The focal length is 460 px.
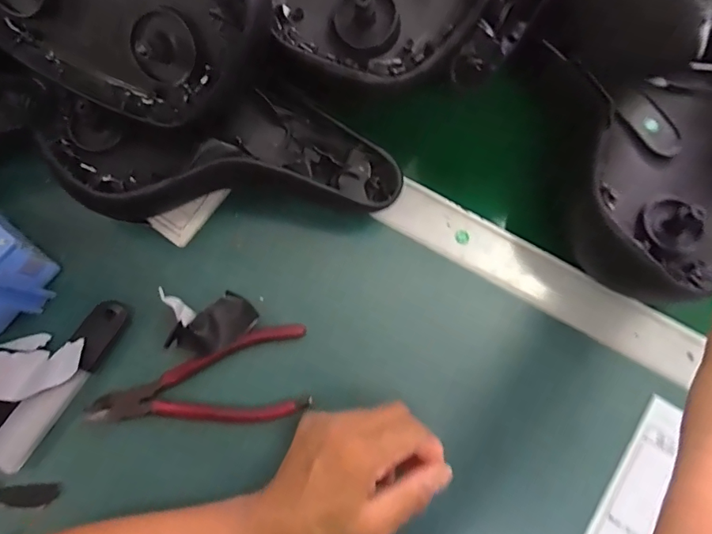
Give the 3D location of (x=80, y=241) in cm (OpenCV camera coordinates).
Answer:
(-21.3, -2.0, 33.7)

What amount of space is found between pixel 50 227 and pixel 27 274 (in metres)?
0.064

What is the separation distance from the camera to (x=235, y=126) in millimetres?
299

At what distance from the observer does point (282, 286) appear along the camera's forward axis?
360mm

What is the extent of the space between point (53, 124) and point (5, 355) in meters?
0.162

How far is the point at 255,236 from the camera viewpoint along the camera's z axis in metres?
0.349

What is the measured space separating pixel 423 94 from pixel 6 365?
354 mm

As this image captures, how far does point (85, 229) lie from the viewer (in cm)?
34.0

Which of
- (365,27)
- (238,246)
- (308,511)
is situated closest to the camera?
(308,511)

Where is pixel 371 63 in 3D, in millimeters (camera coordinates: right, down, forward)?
(9, -130, 296)

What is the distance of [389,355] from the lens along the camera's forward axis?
1.238ft

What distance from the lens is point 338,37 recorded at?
0.292 meters

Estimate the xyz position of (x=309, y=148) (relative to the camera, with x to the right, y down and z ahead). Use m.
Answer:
(-0.033, -0.083, 0.318)

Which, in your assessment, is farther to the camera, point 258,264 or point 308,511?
point 258,264

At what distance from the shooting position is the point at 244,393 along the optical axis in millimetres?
348

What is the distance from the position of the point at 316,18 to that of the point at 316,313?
212mm

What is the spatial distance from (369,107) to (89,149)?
0.195m

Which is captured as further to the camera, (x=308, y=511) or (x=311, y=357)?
(x=311, y=357)

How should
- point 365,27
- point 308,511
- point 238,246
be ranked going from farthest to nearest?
point 238,246
point 365,27
point 308,511

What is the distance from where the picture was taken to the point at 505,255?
14.21 inches

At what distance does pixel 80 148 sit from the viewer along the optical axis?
291 mm

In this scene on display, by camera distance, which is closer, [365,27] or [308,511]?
[308,511]

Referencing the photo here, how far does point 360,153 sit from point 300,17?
0.094 m
